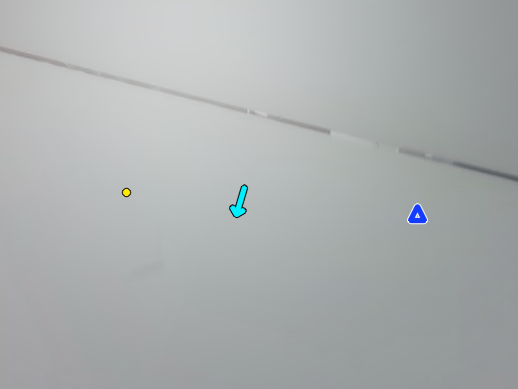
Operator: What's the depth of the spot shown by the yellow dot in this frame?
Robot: 85.1 cm
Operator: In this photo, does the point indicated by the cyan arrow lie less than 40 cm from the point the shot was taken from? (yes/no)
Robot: no
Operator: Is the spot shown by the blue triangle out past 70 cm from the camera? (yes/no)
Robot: yes
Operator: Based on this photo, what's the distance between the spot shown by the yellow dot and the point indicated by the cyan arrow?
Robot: 10.8 cm
